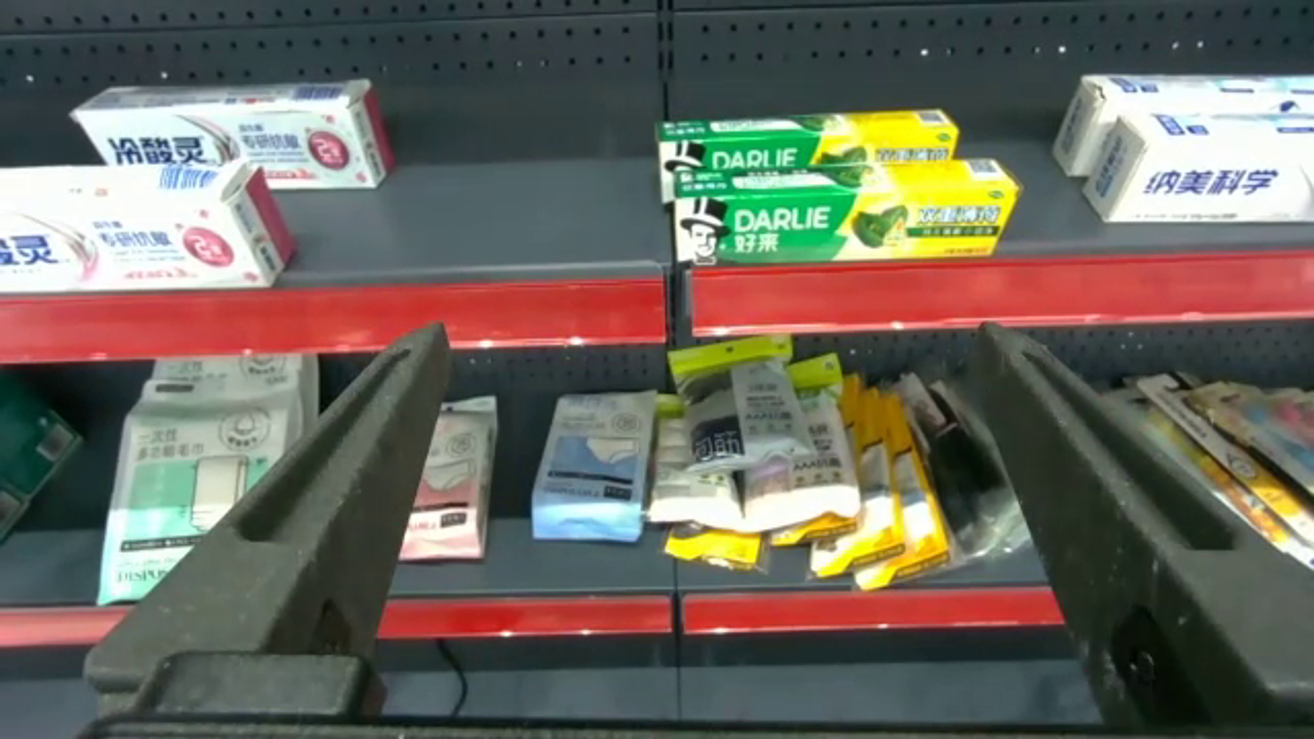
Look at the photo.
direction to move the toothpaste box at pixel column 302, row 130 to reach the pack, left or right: right
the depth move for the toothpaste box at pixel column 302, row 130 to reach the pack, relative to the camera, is farther
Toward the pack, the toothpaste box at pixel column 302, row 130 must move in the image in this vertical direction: down.
